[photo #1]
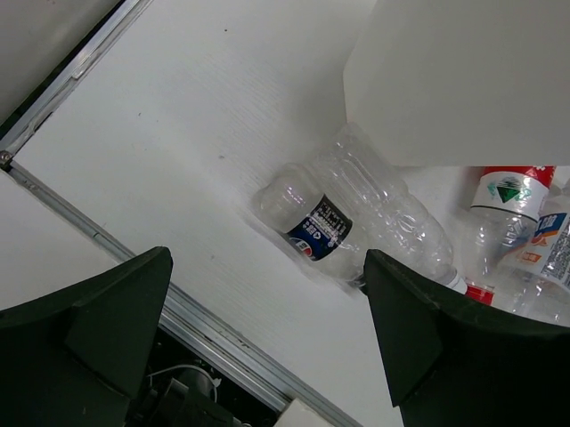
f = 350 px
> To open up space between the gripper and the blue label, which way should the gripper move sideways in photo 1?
left
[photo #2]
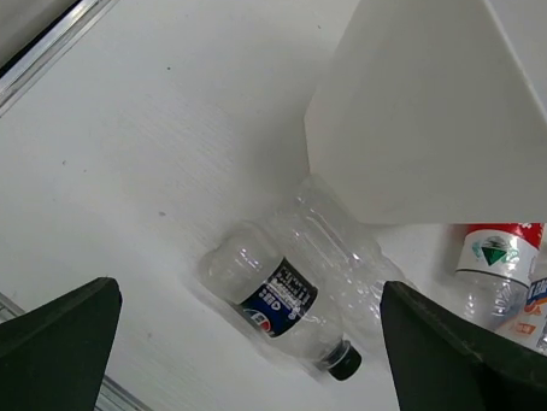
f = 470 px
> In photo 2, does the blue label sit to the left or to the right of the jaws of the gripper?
right
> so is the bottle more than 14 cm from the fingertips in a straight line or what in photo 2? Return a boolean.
true
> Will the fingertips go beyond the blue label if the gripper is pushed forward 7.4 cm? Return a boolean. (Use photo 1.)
false
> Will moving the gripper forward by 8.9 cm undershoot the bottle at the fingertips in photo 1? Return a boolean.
true
